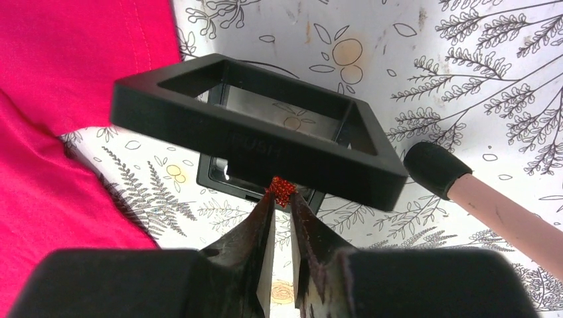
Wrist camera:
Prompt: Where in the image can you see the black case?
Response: column 266, row 146

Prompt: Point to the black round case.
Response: There isn't a black round case in this view.

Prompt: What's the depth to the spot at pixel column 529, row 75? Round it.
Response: 5 inches from the camera.

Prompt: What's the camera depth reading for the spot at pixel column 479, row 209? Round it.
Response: About 4 inches.

